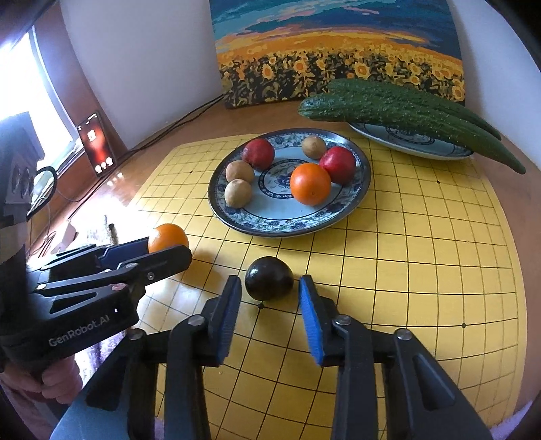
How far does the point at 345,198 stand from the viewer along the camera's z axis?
0.507ft

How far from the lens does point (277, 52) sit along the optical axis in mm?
281

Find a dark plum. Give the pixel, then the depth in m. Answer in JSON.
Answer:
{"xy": [269, 278], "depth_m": 0.113}

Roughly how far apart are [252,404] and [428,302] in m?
0.126

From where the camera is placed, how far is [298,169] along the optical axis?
149 mm

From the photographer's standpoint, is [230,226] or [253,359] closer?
[253,359]

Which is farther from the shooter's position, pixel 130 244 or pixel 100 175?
pixel 100 175

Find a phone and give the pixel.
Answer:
[95,144]

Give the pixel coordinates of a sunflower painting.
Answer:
[338,50]

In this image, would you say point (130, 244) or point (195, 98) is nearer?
point (130, 244)

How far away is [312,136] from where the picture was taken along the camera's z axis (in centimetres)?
18.5

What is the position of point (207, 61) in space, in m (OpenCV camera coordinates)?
(-0.150, -0.393, 0.358)

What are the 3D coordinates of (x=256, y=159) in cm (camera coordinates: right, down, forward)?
(-1.4, -6.3, 18.5)

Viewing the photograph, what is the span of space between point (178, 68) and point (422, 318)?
1.941 ft

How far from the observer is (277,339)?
11.2cm

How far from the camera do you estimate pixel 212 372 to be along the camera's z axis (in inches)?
4.13

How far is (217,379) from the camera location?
0.333ft

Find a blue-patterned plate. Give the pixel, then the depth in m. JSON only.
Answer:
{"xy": [351, 206], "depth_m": 0.139}

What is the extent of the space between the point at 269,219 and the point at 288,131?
123mm

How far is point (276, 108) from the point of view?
327mm

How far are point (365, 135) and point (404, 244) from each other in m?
0.115
